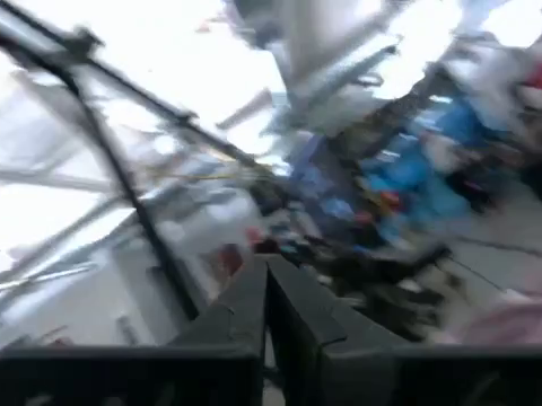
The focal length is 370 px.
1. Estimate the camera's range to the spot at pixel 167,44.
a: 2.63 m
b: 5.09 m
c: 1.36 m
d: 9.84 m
a
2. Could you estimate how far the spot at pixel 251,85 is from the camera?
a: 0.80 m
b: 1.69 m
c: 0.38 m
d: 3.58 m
d
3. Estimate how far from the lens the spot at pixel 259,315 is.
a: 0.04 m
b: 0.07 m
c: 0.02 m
b
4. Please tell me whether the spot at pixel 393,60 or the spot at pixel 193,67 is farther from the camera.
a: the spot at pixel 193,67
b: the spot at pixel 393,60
b
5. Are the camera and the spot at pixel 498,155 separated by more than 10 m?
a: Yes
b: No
b
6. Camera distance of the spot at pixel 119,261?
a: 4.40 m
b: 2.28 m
a
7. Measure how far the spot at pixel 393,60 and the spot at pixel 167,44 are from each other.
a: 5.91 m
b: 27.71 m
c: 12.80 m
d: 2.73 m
d
